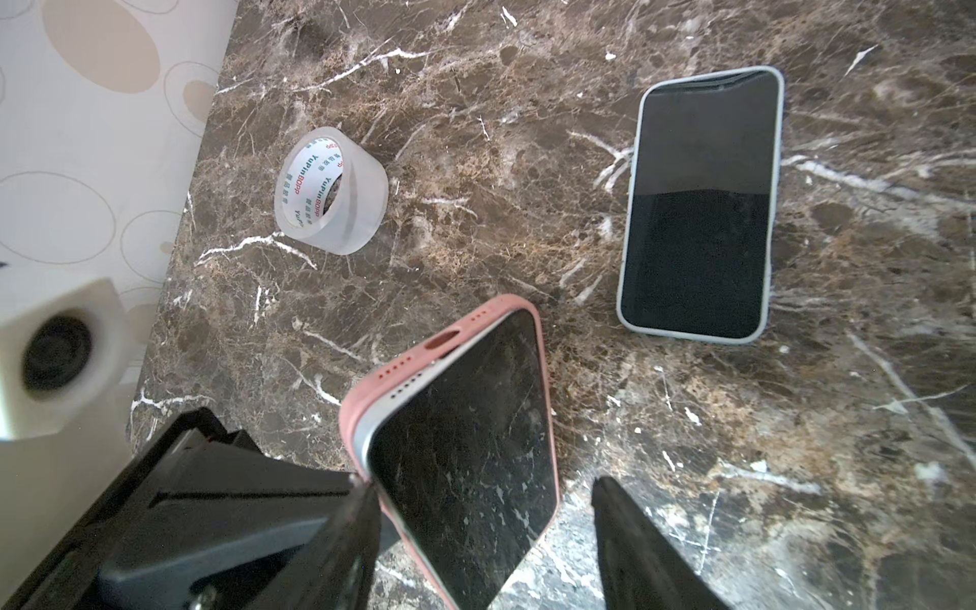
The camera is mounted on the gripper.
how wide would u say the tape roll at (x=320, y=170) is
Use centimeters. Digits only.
10
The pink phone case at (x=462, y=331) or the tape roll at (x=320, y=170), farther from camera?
tape roll
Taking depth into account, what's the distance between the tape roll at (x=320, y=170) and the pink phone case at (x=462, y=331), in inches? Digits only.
12
